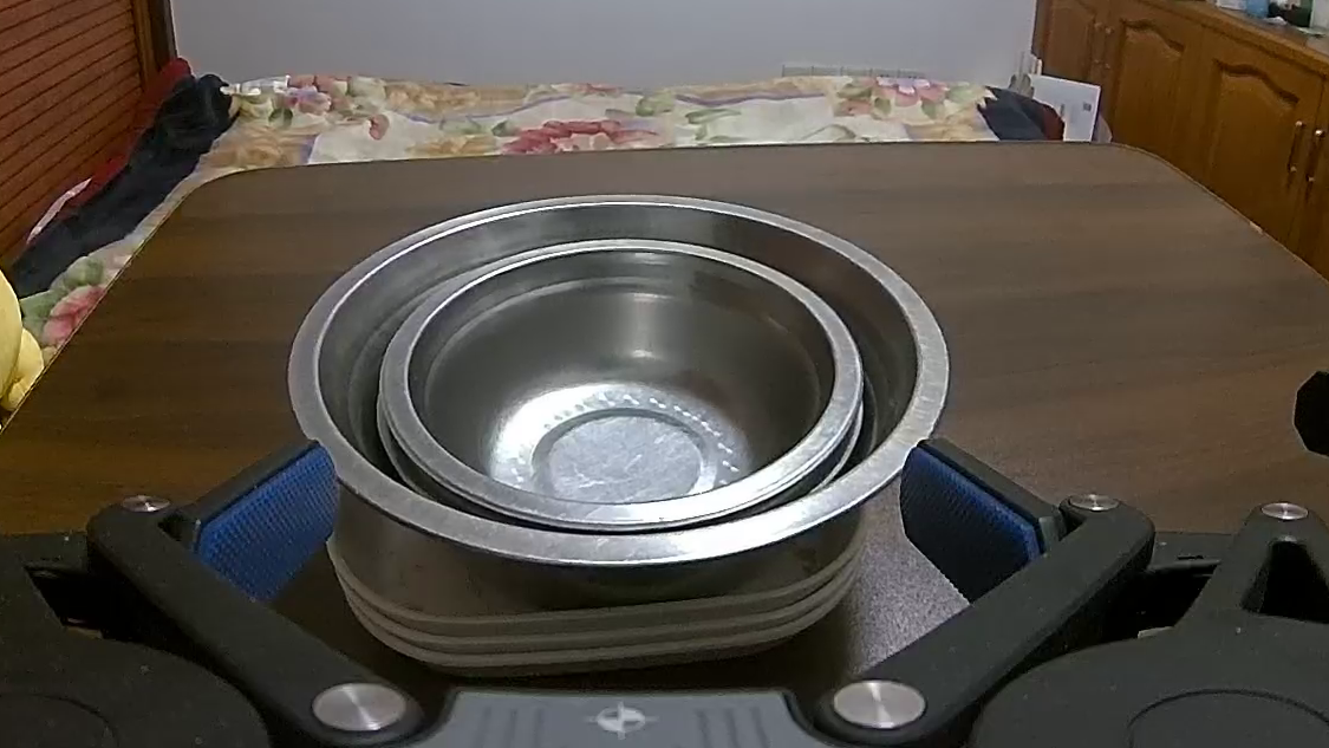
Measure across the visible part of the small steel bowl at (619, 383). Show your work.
True size ≈ 13.1 cm
Edges: (380, 384), (861, 384)
Apparent size = 861 - 380 = 481 px
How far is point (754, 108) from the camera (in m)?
1.509
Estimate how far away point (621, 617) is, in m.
0.200
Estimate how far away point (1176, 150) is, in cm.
168.6
